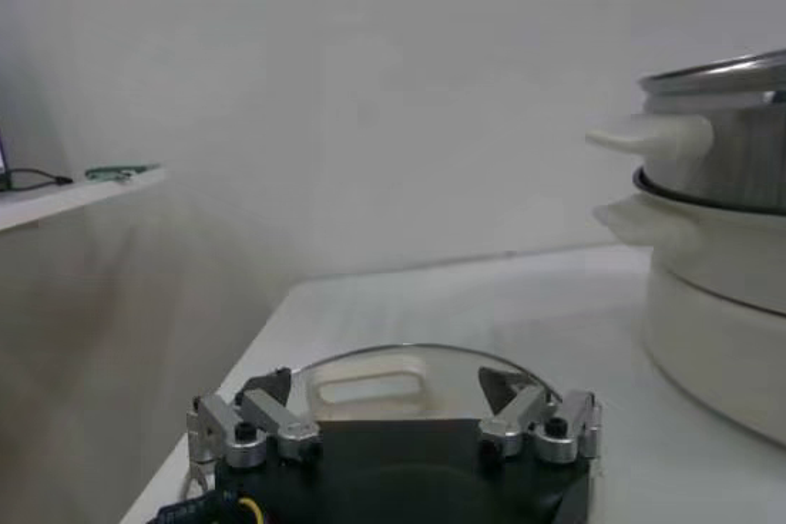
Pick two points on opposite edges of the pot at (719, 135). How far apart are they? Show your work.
True span ~ 7.6 cm
Edge pixels: (700, 66), (700, 201)
Span in the image = 201 - 66 = 135 px
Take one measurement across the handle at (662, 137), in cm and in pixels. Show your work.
True span ~ 7.5 cm
Edge pixels: (587, 135), (712, 139)
Span in the image = sqrt((712 - 587)**2 + (139 - 135)**2) = 125 px
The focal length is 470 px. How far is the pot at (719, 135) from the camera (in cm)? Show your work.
Depth = focal length * true span / span in the image = 470 * 7.6 / 135 = 26.5 cm
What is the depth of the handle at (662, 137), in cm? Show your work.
Depth = focal length * true span / span in the image = 470 * 7.5 / 125 = 28.2 cm
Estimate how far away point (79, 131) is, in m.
0.713
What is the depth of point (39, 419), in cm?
90.2
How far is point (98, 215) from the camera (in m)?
0.749
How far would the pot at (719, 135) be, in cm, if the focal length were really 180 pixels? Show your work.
Depth = focal length * true span / span in the image = 180 * 7.6 / 135 = 10.1 cm
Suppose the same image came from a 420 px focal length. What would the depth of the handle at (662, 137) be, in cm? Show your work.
Depth = focal length * true span / span in the image = 420 * 7.5 / 125 = 25.2 cm
